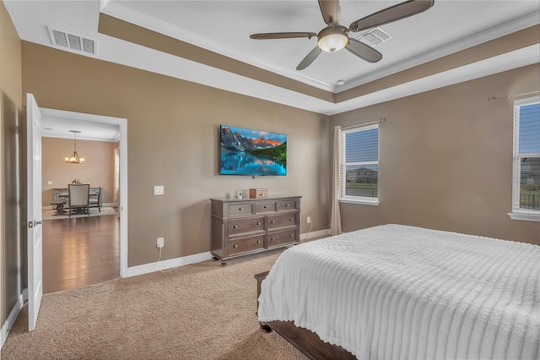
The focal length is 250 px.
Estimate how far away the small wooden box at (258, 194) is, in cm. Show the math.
Endpoints: (249, 193), (268, 193)
Real span: about 30.4 cm
Span in the image = 268 - 249 = 19 px
Distance = focal length * real span / span in the image = 250 * 30.4 / 19 = 400.0 cm
